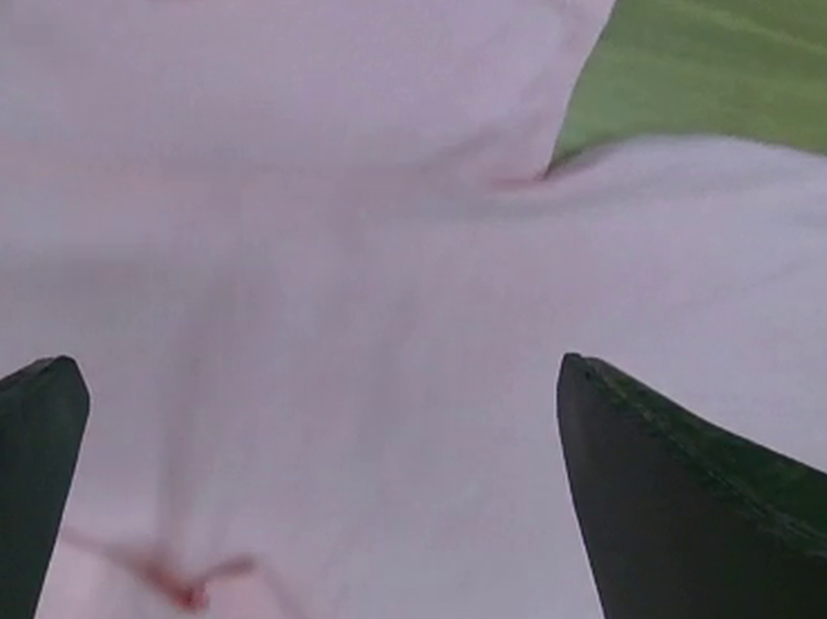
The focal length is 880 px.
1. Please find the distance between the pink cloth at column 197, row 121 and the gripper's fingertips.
13.7cm
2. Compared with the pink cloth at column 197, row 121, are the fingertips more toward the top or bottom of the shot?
bottom
